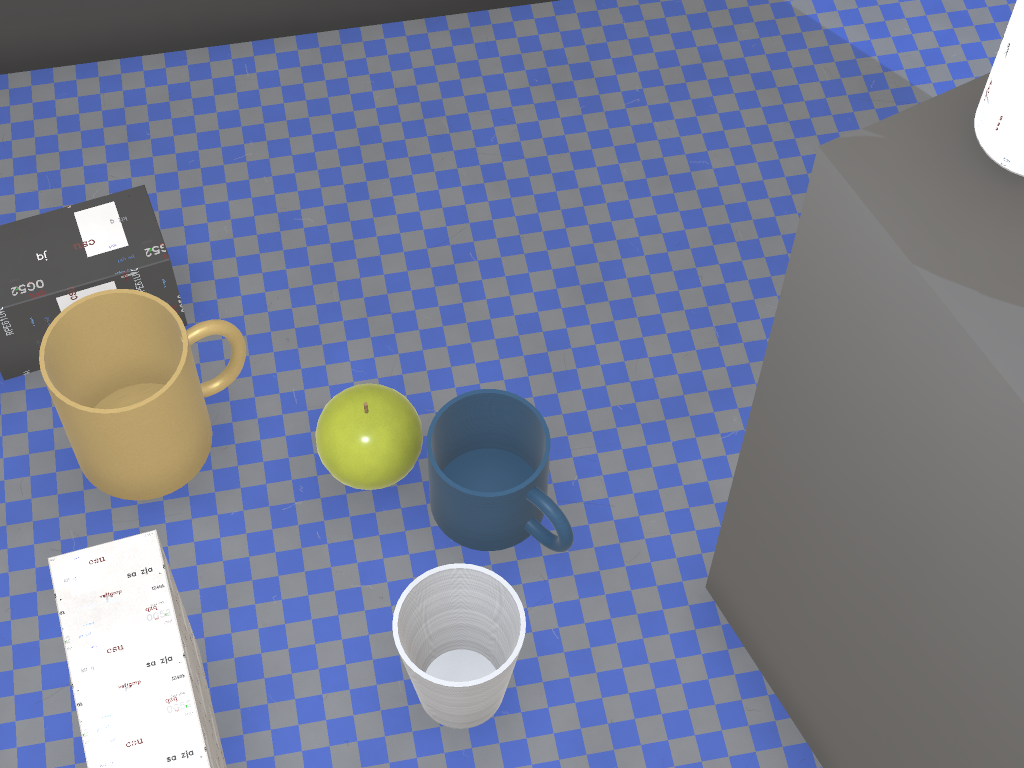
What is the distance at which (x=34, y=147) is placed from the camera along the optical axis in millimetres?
1318

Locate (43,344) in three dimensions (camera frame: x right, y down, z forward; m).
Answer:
(-0.292, -0.025, 1.092)

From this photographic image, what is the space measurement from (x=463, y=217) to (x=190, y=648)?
42.3 cm

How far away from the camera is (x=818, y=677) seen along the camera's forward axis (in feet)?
3.339

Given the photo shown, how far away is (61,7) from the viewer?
1327 mm

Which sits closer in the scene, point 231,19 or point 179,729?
point 179,729

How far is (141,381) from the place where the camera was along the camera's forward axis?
1.204 metres

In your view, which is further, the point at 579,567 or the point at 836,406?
the point at 579,567

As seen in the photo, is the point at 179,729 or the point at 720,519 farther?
the point at 720,519

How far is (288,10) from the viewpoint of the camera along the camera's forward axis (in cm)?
137.5

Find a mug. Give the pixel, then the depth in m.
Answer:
[125, 370], 1.189 m

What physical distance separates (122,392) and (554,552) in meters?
0.318

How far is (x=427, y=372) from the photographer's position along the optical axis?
1.219m

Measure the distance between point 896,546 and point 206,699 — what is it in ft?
1.397

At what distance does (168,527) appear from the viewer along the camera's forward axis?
1.154 m

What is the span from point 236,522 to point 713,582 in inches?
12.39

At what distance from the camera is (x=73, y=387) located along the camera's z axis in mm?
1156

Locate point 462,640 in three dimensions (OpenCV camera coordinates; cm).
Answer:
(-3.1, 16.1, 109.9)
